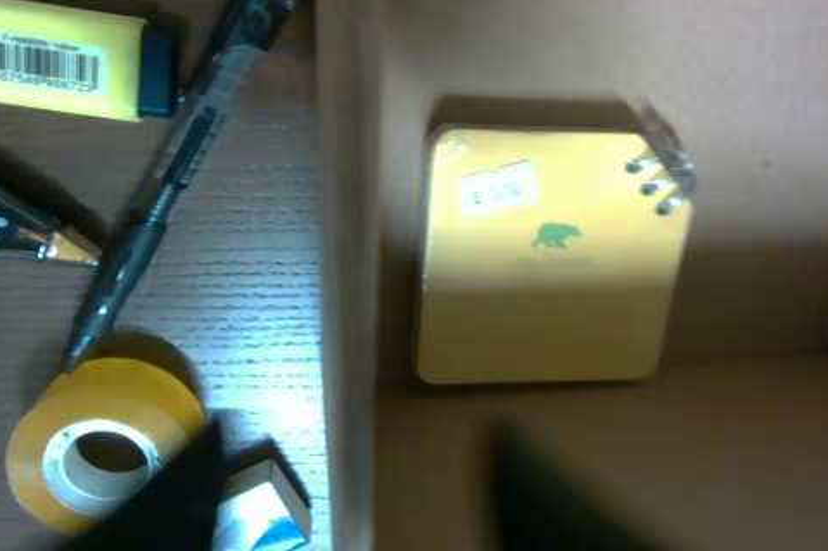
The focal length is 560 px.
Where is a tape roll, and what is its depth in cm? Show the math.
Pixel: (114, 415)
Opposite edges: (25, 506), (162, 369)
Span in pixels = √((162 − 25)² + (506 − 369)²) = 194 px
True span ≈ 5.7 cm
Distance from the camera = focal length × true span / span in pixels = 560 × 5.7 / 194 = 16.5 cm
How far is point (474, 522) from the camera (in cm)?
12.7
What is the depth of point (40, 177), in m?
0.16
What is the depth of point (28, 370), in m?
0.17
